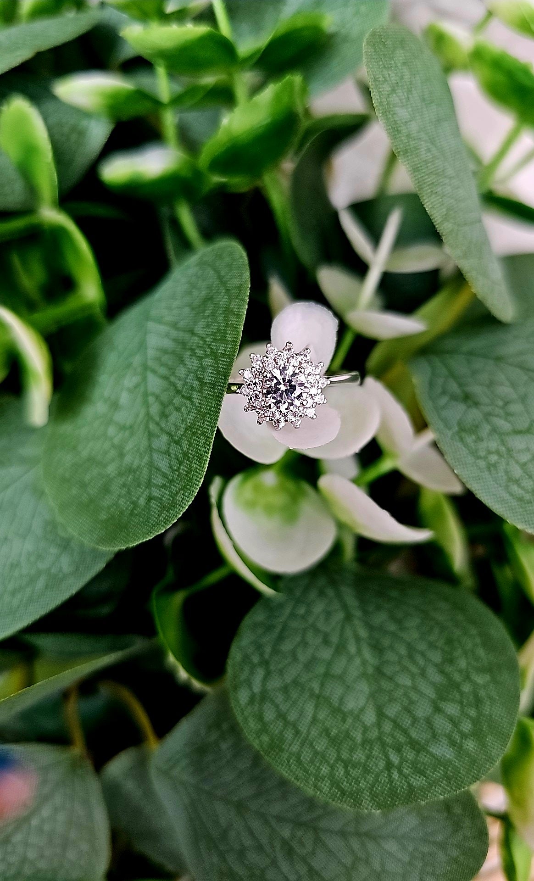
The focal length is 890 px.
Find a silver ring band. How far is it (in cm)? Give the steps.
Pixel: (332, 381)
Opposite edges: (226, 387), (360, 377)
Apparent size = sqrt((360 - 226)**2 + (387 - 377)**2) = 134 px
Real size ~ 2.0 cm
Depth = focal length * real size / apparent size = 890 * 2.0 / 134 = 13.3 cm
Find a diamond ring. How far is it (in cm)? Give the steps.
Pixel: (286, 385)
Opposite edges: (227, 392), (358, 378)
Apparent size = sqrt((358 - 227)**2 + (392 - 378)**2) = 132 px
Real size ~ 1.8 cm
Depth = focal length * real size / apparent size = 890 * 1.8 / 132 = 12.1 cm
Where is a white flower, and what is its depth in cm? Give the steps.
Pixel: (331, 416)
Opposite edges: (298, 449), (314, 303)
Apparent size = sqrt((314 - 298)**2 + (449 - 303)**2) = 147 px
Real size ~ 2.1 cm
Depth = focal length * real size / apparent size = 890 * 2.1 / 147 = 12.7 cm
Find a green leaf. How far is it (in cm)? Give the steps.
Pixel: (147, 405)
Opposite edges: (84, 538), (229, 242)
Apparent size = sqrt((229 - 84)**2 + (538 - 242)**2) = 330 px
Real size ~ 4.5 cm
Depth = focal length * real size / apparent size = 890 * 4.5 / 330 = 12.1 cm
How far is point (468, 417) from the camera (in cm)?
13.1
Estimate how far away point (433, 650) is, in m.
0.136
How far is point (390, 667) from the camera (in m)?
0.133
